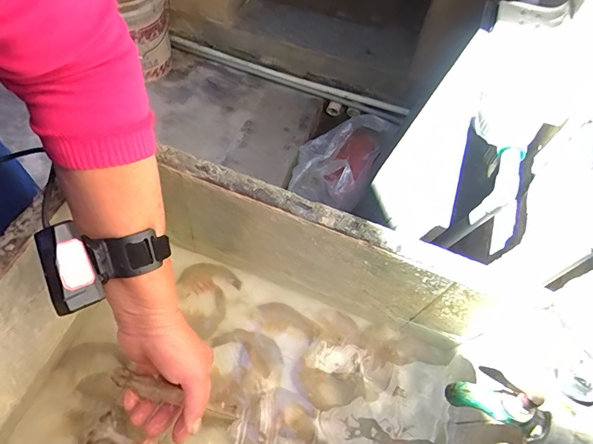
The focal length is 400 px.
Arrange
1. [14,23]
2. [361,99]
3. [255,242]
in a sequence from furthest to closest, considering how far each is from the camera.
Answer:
[361,99] → [255,242] → [14,23]

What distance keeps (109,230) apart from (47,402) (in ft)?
0.85

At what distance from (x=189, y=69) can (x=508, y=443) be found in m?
1.64

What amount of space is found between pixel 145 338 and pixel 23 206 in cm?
17.0

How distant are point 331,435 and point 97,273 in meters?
0.31

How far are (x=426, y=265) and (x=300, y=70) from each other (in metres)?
1.35

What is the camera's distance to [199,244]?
542mm

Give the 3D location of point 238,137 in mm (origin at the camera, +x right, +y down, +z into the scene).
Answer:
(-210, -305, 1455)

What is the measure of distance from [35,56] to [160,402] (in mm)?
343

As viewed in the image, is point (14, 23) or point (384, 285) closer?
point (14, 23)

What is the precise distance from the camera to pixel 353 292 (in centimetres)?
48.7

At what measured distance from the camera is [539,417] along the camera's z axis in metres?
0.29

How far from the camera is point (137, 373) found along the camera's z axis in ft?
1.41

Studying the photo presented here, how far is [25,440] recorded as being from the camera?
16.96 inches

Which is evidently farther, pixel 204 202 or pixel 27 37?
pixel 204 202

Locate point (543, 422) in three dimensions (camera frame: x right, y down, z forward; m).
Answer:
(0.176, 0.143, 0.286)

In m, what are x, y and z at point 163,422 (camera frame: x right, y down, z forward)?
(-0.138, 0.209, 0.419)

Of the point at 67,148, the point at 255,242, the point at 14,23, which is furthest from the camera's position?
the point at 255,242

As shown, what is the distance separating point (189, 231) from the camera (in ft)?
1.73

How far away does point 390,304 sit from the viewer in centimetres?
47.9

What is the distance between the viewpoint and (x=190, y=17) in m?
1.60

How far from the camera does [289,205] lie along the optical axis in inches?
16.18

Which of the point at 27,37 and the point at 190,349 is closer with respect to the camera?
the point at 27,37
